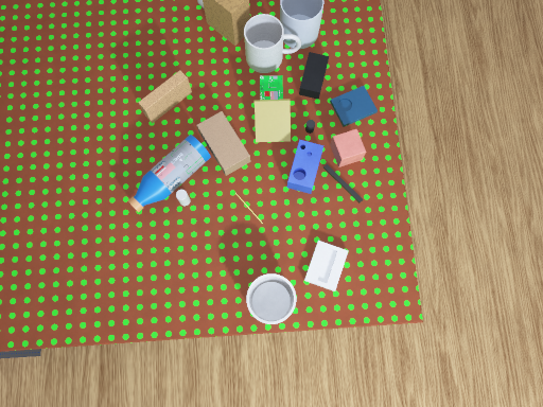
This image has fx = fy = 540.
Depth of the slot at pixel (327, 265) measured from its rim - 6 mm
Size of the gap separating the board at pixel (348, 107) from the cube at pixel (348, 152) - 28 mm
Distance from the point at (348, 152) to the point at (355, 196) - 89 mm
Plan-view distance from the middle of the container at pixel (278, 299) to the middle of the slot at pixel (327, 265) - 124 mm
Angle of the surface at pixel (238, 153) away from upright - 90 deg
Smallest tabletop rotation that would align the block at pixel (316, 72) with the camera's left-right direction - 76 deg
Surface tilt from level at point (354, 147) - 1 deg
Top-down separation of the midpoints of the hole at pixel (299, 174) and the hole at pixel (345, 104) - 184 mm
